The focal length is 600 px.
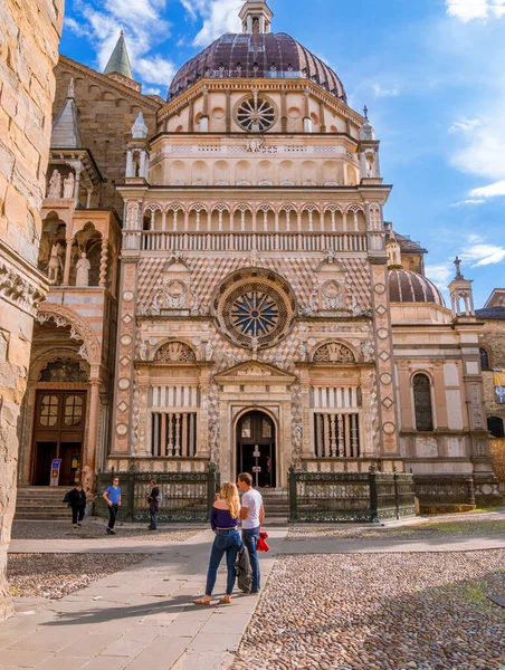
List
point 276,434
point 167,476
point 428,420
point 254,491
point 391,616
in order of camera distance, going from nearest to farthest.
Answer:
1. point 391,616
2. point 254,491
3. point 167,476
4. point 276,434
5. point 428,420

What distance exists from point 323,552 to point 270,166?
73.5ft

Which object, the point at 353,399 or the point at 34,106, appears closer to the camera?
the point at 34,106

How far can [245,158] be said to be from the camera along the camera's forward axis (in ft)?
101

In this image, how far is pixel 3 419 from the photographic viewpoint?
6.96 m

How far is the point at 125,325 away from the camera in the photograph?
88.8 feet

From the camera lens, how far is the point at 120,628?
630 centimetres

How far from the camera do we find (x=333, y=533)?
16953mm

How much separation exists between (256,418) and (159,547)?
13.9 m

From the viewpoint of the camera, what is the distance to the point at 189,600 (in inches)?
307

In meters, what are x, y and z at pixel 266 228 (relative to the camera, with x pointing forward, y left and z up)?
(28.83, -0.68, 5.17)

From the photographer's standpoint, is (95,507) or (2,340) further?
(95,507)

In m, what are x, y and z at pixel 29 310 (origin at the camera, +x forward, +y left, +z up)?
(7.81, 2.92, 0.32)

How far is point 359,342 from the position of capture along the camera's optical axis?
89.6 ft

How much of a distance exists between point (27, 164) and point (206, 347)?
1953 cm

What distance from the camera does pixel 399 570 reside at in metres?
10.5

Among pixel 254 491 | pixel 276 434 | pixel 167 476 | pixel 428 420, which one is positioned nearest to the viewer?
pixel 254 491

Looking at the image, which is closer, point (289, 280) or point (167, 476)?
point (167, 476)

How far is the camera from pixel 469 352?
3219 cm

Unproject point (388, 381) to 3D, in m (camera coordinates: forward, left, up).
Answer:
(26.69, -6.09, -2.08)

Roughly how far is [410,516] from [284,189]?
1594 cm

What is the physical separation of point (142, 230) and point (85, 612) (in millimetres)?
23395

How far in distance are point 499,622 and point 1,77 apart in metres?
8.76
